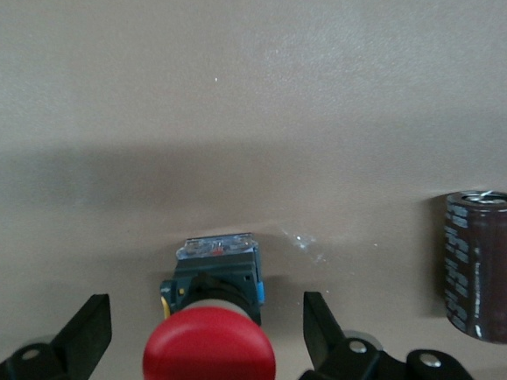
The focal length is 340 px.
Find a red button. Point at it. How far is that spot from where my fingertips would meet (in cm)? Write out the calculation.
Where the fingertips would meet: at (208, 301), depth ≈ 16.4 cm
Red button: at (204, 342), depth ≈ 9.3 cm
Forward = object depth - fingertip depth = 9.3 - 16.4 = -7.1 cm
Right of the fingertips ≈ 0.3 cm
Down from the fingertips ≈ -1.6 cm
Distance = √(forward² + right² + down²) = √((-7.1)² + 0.3² + (-1.6)²) = 7.3 cm
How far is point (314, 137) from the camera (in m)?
0.157
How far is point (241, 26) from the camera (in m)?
0.150
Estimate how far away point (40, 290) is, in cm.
17.2
